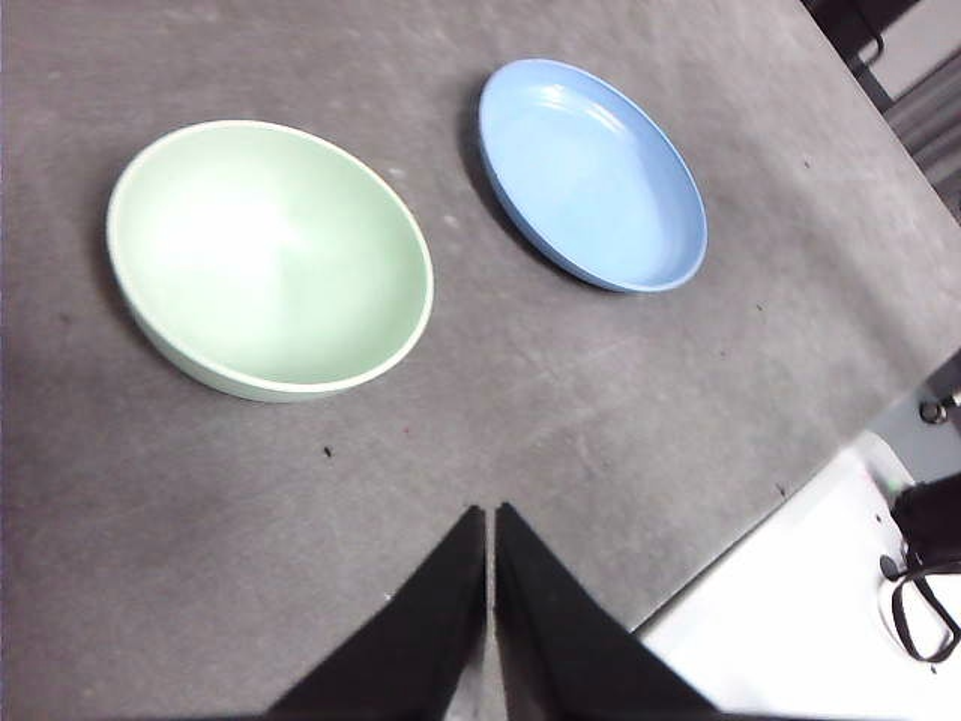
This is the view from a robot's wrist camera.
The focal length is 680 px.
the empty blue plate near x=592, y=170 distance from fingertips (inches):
17
